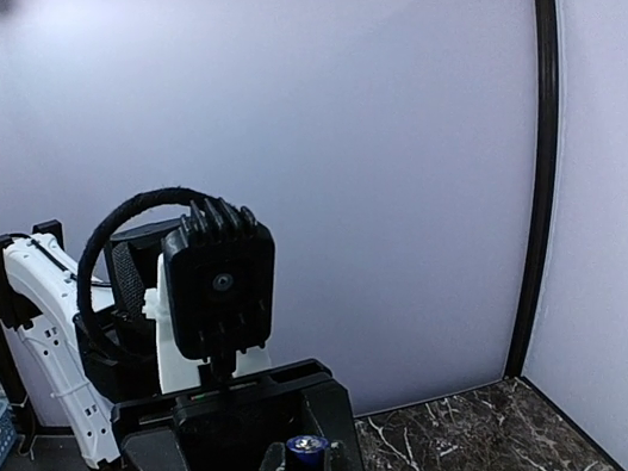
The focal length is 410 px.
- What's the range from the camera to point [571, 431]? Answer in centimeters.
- about 58.6 cm
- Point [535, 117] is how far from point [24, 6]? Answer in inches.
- about 34.9 in
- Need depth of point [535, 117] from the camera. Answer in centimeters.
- about 68.4 cm
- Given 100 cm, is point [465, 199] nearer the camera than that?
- yes
